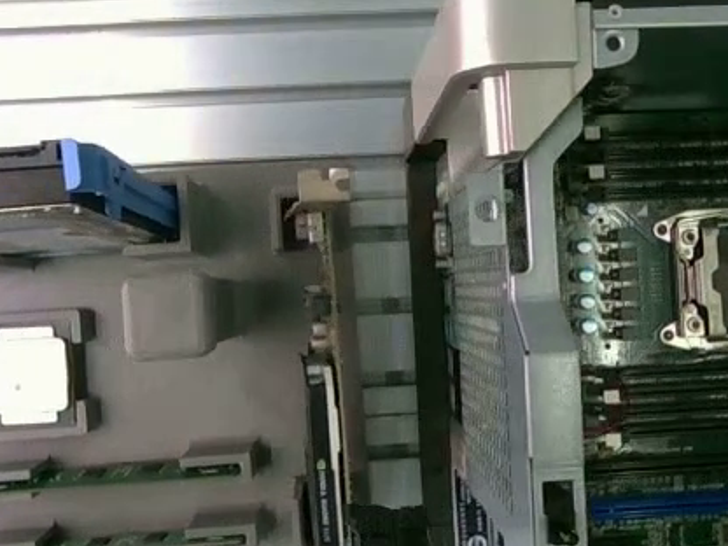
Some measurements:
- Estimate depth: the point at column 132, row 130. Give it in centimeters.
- About 37.7 cm from the camera.
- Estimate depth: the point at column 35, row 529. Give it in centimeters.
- About 35.7 cm from the camera.
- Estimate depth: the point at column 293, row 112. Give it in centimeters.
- About 38.1 cm from the camera.
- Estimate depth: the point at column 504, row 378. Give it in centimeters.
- About 24.1 cm from the camera.
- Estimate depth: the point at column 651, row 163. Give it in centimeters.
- About 36.7 cm from the camera.
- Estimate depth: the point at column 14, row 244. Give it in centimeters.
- About 30.1 cm from the camera.
